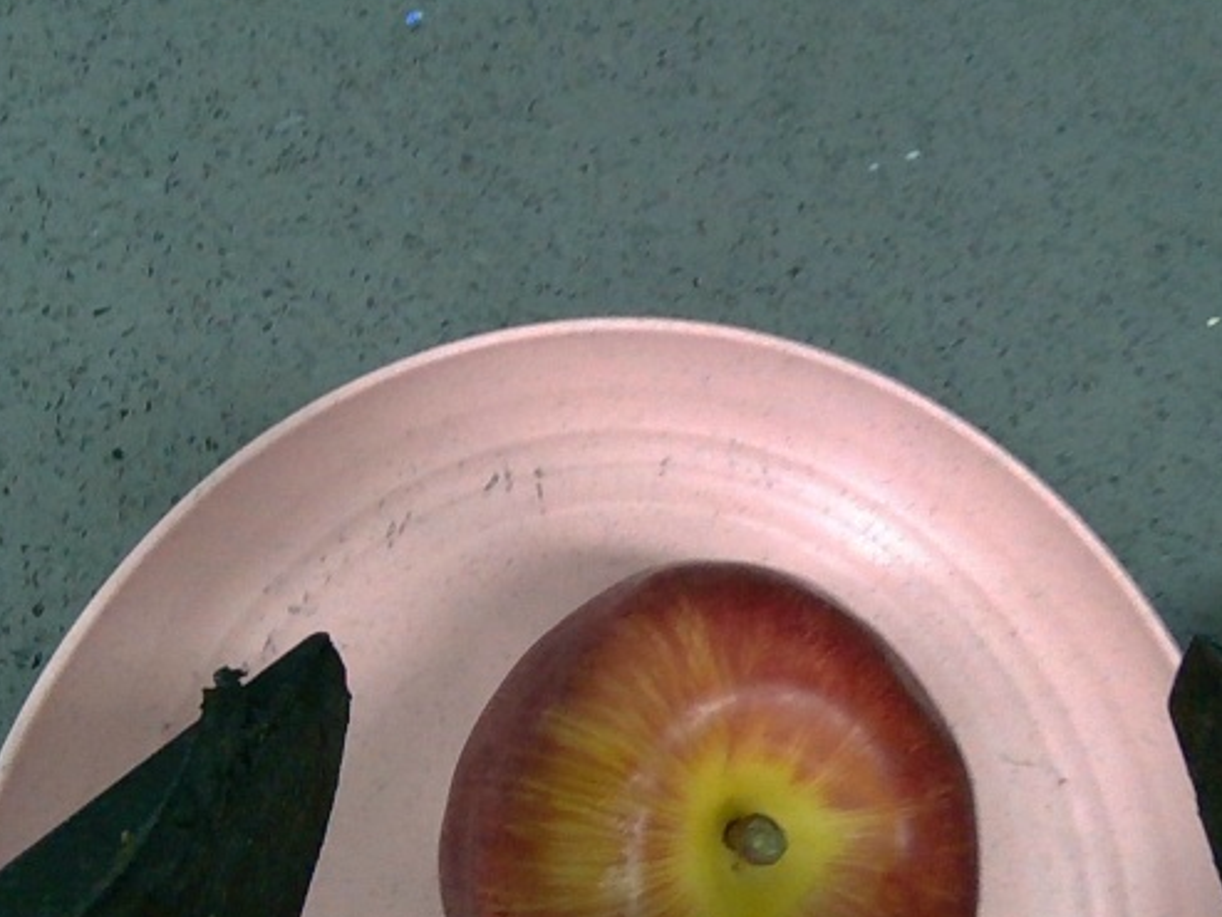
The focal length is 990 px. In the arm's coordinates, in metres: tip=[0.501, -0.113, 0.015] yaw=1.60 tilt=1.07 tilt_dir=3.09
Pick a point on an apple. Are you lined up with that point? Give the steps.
Apple: at (710, 824)
Spot straight below the gripper: (698, 748)
Offset right in the picture ≈ 0.003 m
Offset up in the picture ≈ -0.008 m
Picture right, in the arm's axes = (cos(yaw), sin(yaw)) = (cos(1.60), sin(1.60)) = (-0.029, 1.000)
Picture up, in the arm's axes = (-sin(yaw), cos(yaw)) = (-1.000, -0.029)
Move = offset right × picture right + offset up × picture up = 0.003 × (-0.029, 1.000) + (-0.008) × (-1.000, -0.029) = (0.008, 0.003) m
Target = tip + move = (0.501, -0.113) + (0.008, 0.003) = (0.509, -0.110) m
Distance to move = √(0.008² + 0.003²) = 0.009 m
Lined up (within 0.02 m)? 0.009 < 0.02, so yes
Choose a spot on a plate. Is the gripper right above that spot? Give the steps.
Plate: at (427, 514)
Spot straight below the gripper: (698, 748)
Offset right in the picture ≈ -0.042 m
Offset up in the picture ≈ 0.060 m
Picture right, in the arm's axes = (cos(yaw), sin(yaw)) = (cos(1.60), sin(1.60)) = (-0.029, 1.000)
Picture up, in the arm's axes = (-sin(yaw), cos(yaw)) = (-1.000, -0.029)
Move = offset right × picture right + offset up × picture up = -0.042 × (-0.029, 1.000) + 0.060 × (-1.000, -0.029) = (-0.059, -0.044) m
Target = tip + move = (0.501, -0.113) + (-0.059, -0.044) = (0.442, -0.157) m
Distance to move = √((-0.059)² + (-0.044)²) = 0.074 m
Lined up (within 0.02 m)? 0.074 ≥ 0.02, so no
